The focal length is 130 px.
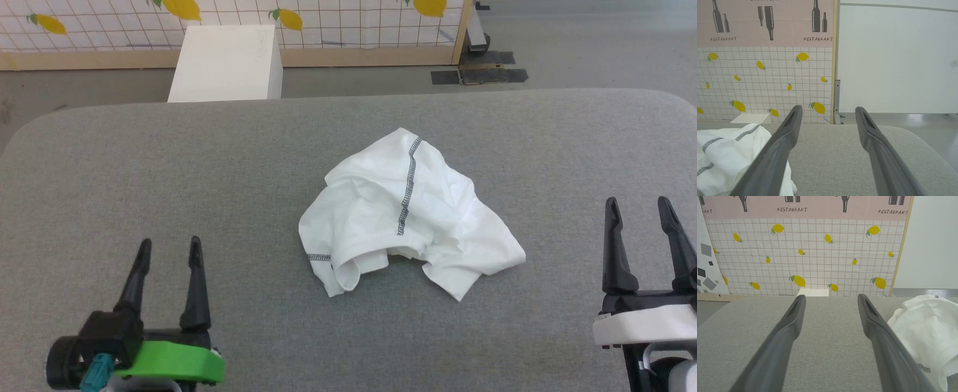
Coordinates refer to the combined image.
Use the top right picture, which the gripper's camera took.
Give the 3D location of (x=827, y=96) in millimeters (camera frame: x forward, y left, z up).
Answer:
(928, 2, 9)

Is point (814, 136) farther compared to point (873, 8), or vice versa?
point (873, 8)

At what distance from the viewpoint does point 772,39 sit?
80.0cm

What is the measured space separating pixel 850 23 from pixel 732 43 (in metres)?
0.785

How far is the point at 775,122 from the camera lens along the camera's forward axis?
100.5 cm

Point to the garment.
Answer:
(713,155)

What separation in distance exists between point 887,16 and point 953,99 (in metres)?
0.901

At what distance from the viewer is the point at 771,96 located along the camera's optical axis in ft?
3.062

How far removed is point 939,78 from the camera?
1.060 metres

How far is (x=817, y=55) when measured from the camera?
835 millimetres

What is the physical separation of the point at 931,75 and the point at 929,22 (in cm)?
39.0

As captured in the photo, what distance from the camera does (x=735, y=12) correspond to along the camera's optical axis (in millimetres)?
743

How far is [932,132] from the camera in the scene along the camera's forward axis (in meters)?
1.054

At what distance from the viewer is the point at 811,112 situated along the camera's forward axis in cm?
97.5

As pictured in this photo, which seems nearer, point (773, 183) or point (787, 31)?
point (773, 183)

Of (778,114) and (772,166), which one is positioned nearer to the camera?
(772,166)

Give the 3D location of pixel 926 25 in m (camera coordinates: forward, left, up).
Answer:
(0.925, -0.695, 0.512)

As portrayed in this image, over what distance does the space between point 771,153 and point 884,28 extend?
1.098 metres
